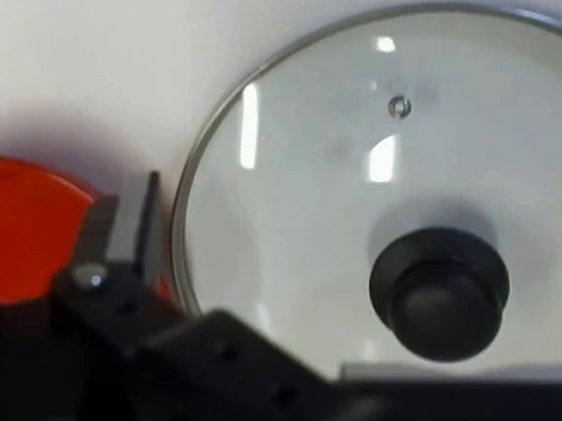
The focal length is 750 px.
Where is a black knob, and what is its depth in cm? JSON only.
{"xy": [438, 284], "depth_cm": 31.5}
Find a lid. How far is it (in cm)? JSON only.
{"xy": [392, 158], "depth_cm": 35.4}
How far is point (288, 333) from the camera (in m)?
0.396
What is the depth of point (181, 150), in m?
0.366
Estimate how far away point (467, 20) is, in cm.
32.8
